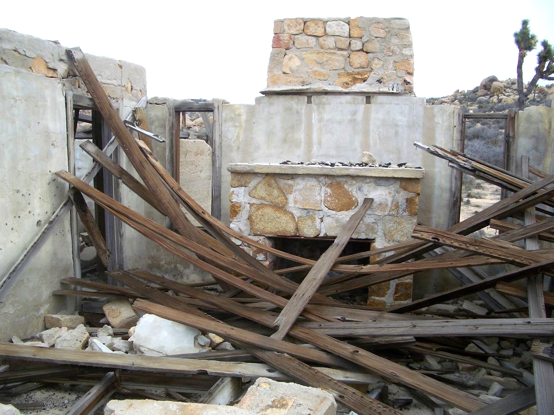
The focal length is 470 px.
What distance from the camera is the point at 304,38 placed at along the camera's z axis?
6.08 metres

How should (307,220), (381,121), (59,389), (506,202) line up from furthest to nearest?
(381,121) → (307,220) → (506,202) → (59,389)

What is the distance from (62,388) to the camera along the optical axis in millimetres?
3396

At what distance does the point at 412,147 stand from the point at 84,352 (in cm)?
414

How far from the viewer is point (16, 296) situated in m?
3.94

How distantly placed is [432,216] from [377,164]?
38.2 inches

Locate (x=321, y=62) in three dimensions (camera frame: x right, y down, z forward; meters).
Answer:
(0.57, -1.87, 6.06)

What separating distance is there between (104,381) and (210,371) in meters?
0.74

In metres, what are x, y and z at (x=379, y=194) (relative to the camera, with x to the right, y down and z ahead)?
(1.01, -0.13, 4.68)

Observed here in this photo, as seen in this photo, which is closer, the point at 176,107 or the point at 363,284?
the point at 363,284

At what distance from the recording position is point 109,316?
4.38 metres

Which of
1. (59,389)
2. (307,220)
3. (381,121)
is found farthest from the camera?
(381,121)

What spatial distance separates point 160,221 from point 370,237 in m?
2.96

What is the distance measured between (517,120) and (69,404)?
5265 millimetres

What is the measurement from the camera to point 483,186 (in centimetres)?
1372

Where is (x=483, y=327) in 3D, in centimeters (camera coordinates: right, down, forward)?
(136, 79, 311)

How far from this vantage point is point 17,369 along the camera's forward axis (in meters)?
3.40

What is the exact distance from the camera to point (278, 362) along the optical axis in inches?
124

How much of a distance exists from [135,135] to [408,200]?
10.8 feet

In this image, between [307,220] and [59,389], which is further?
[307,220]

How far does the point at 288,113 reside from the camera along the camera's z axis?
19.2ft

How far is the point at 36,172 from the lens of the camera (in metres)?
4.18

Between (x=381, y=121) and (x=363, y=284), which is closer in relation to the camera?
(x=363, y=284)
